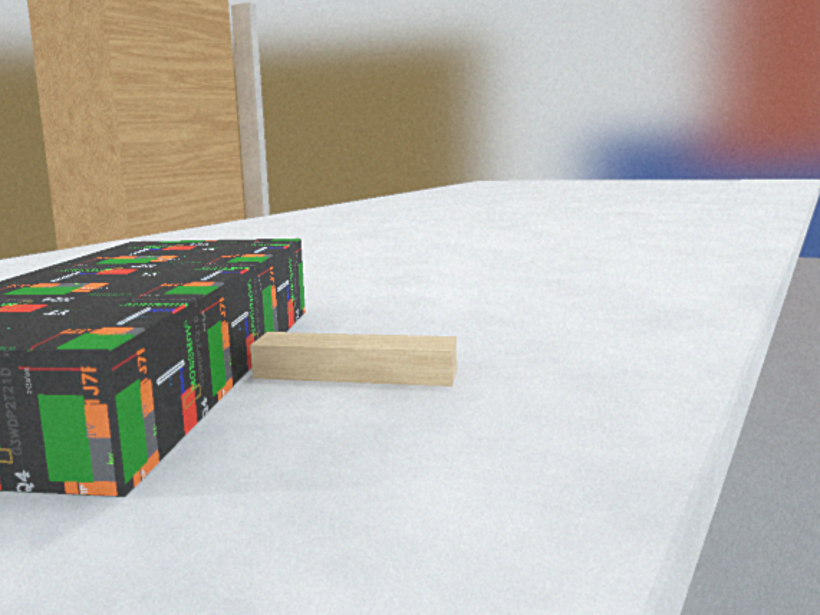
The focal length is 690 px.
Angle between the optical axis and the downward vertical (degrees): 76
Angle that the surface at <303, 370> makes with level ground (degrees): 90
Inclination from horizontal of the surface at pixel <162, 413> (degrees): 90
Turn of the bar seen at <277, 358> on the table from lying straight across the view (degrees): 9
